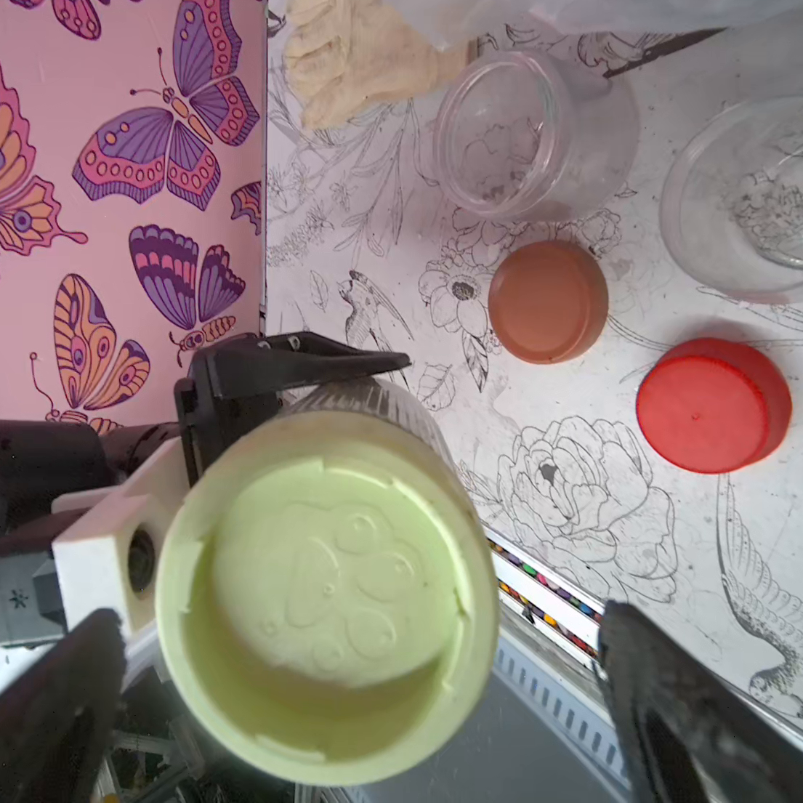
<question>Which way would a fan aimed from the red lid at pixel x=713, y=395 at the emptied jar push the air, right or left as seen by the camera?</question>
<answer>left</answer>
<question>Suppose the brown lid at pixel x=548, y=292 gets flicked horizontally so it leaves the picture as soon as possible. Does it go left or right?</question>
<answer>right</answer>
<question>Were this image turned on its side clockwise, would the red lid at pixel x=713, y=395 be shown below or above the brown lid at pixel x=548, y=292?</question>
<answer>below</answer>
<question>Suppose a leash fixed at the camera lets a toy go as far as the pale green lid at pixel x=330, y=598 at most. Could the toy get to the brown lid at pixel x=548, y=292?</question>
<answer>no</answer>
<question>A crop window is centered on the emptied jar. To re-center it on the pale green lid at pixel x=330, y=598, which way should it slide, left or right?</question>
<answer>left</answer>
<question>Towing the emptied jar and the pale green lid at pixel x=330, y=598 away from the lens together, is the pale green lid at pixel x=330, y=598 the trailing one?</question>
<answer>yes</answer>
